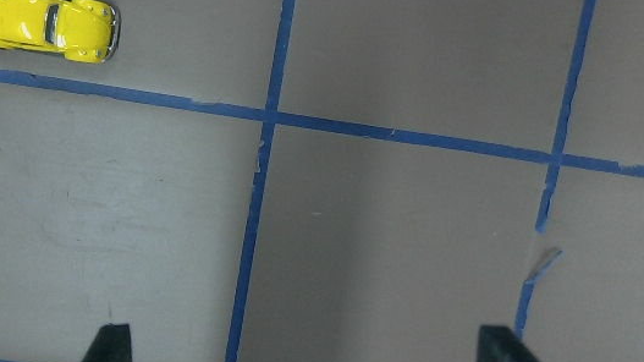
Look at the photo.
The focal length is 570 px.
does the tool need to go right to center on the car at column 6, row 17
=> No
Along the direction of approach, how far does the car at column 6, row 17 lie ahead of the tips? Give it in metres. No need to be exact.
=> 0.26 metres
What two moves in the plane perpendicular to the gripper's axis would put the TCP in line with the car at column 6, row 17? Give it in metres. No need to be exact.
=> 0.20 metres to the left, 0.11 metres up
